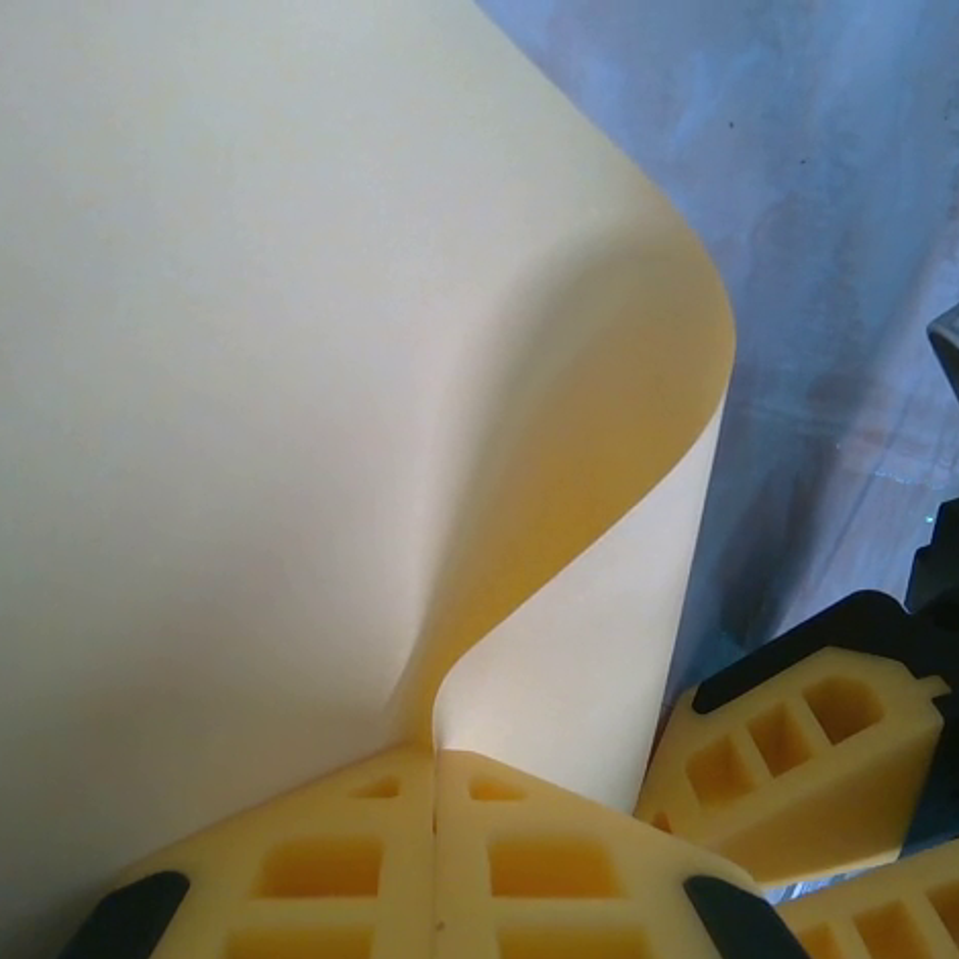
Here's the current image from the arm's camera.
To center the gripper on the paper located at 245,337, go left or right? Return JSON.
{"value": "left"}
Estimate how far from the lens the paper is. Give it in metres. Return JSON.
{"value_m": 0.060}
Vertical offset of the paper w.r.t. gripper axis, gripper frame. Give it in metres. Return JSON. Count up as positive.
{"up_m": 0.056}
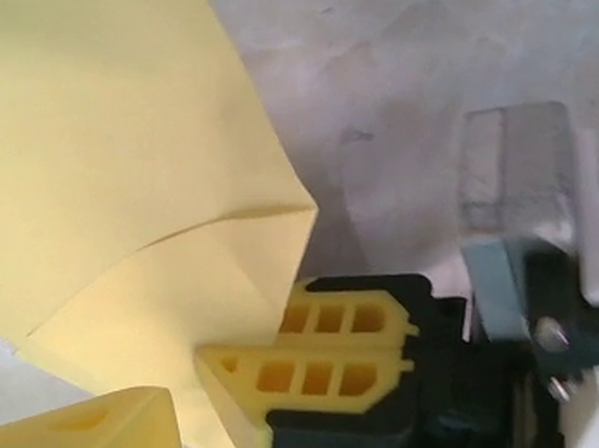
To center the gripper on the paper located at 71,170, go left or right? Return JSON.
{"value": "left"}
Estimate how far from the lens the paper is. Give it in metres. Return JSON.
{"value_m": 0.168}
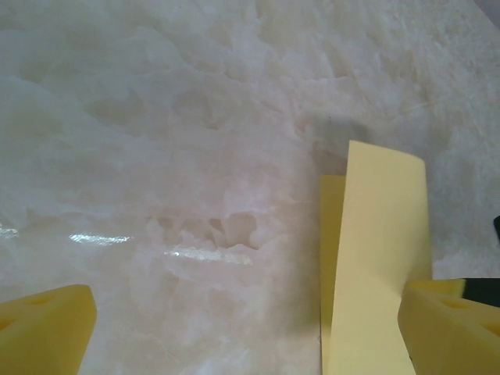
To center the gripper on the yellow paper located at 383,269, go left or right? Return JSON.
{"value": "right"}
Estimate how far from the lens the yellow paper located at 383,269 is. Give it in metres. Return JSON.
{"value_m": 0.208}
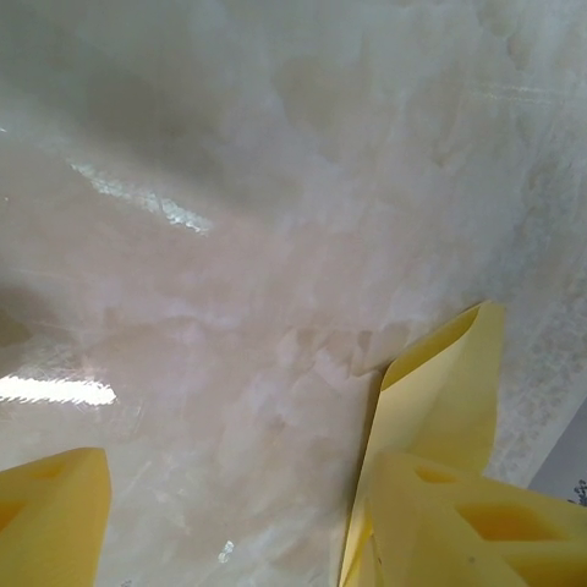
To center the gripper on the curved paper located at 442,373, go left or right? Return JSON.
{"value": "right"}
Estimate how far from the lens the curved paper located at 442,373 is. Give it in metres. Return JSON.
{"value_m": 0.234}
